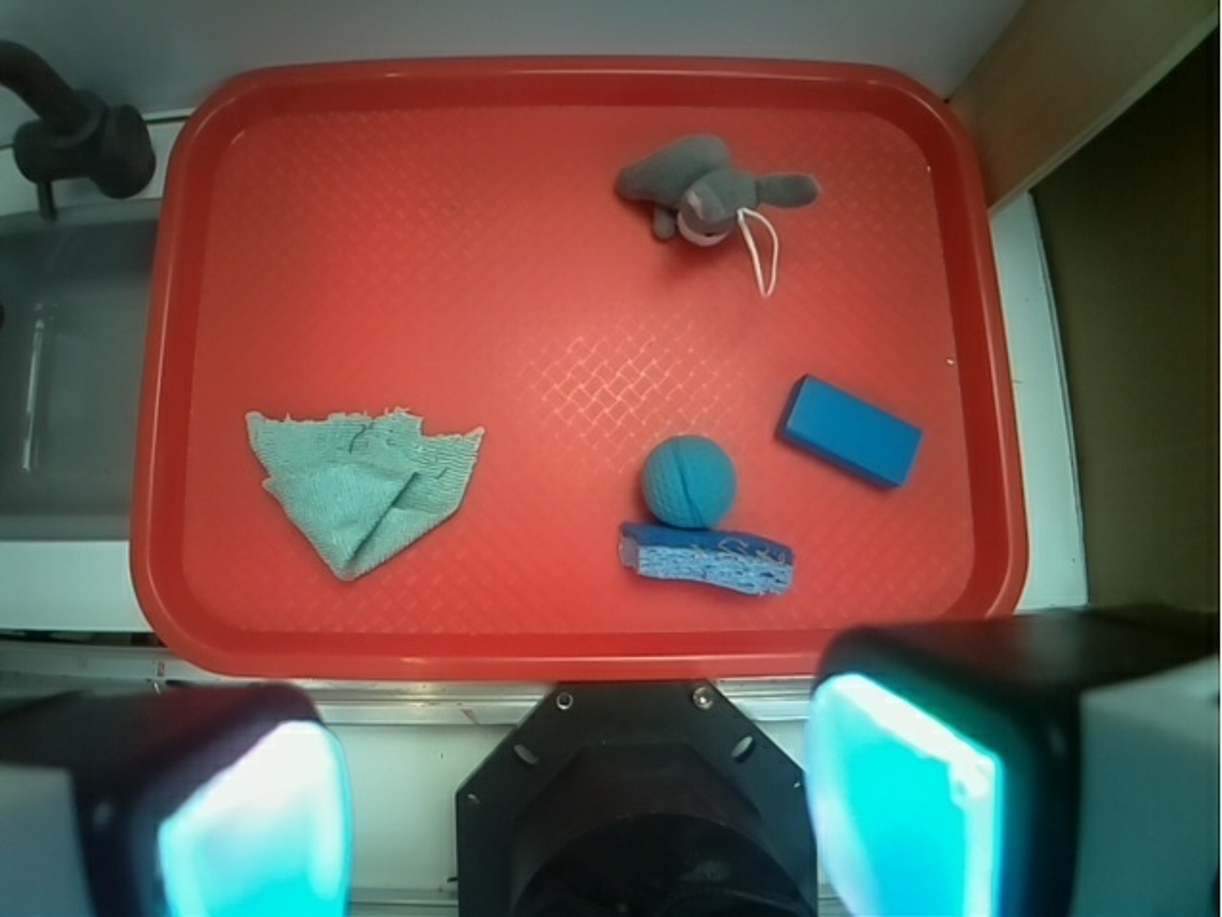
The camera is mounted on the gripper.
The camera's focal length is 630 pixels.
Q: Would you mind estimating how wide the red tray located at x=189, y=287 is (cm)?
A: Roughly 41.8 centimetres
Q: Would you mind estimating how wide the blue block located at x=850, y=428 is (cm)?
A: Roughly 3.3 centimetres
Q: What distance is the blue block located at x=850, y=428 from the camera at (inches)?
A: Roughly 11.4 inches
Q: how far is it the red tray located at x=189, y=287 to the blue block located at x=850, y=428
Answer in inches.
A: Roughly 13.0 inches
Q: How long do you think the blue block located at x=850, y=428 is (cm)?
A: Roughly 6.5 centimetres
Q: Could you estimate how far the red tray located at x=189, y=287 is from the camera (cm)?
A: Roughly 30.6 centimetres
